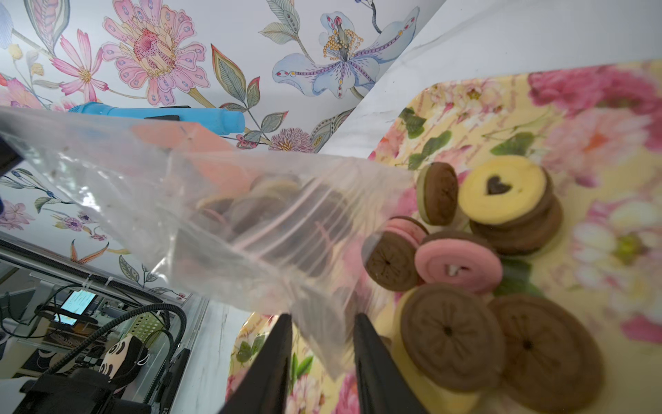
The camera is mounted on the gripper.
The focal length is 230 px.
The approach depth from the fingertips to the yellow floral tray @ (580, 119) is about 4.0 cm.
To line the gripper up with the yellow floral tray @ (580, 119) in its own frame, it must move 7.2 cm up.
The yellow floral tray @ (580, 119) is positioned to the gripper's right.
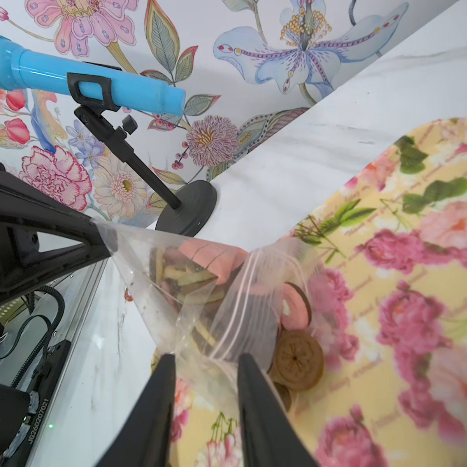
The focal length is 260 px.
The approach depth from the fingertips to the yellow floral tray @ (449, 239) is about 6.8 cm.
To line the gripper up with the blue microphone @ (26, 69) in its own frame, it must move 10.1 cm up.
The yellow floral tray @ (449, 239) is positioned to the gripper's right.
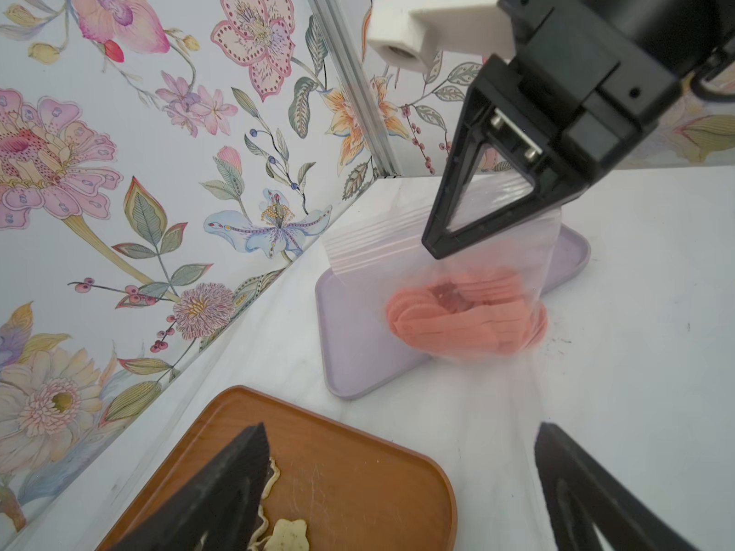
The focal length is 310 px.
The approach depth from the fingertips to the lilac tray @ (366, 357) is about 19.5 cm.
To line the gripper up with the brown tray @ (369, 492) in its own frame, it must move 16.3 cm down.
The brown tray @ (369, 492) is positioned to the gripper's left.
